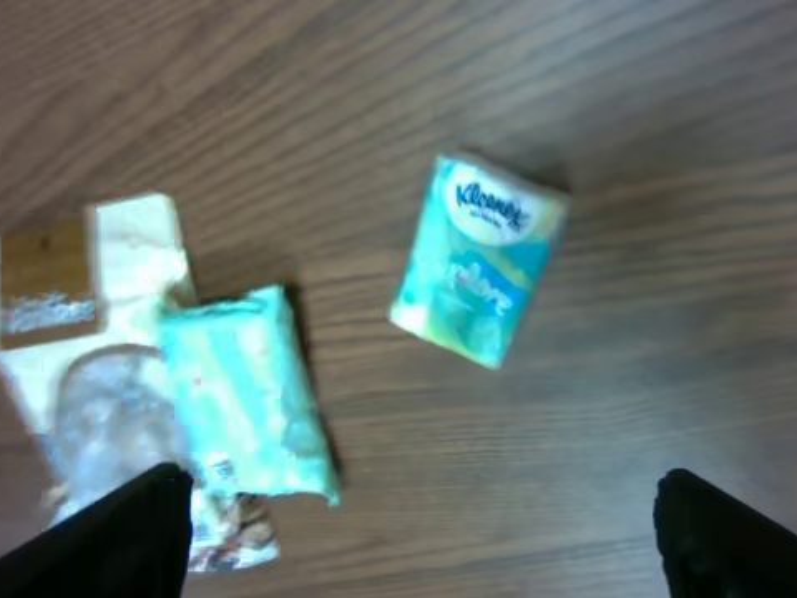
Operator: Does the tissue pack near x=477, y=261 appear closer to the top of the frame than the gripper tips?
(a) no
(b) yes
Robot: (b) yes
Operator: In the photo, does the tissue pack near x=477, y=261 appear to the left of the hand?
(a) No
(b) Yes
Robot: (a) No
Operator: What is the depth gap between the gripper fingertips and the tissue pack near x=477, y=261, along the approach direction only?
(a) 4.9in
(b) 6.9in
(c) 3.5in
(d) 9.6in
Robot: (a) 4.9in
